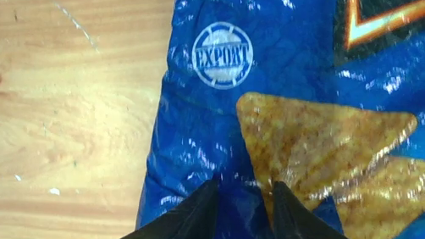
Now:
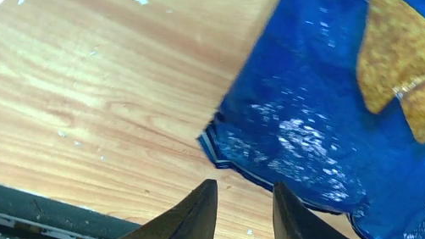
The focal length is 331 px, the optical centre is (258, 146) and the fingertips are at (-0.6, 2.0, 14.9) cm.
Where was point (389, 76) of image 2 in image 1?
[309, 179]
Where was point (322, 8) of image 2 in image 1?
[187, 141]
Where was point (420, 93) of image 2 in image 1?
[359, 189]
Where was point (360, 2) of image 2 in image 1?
[230, 118]
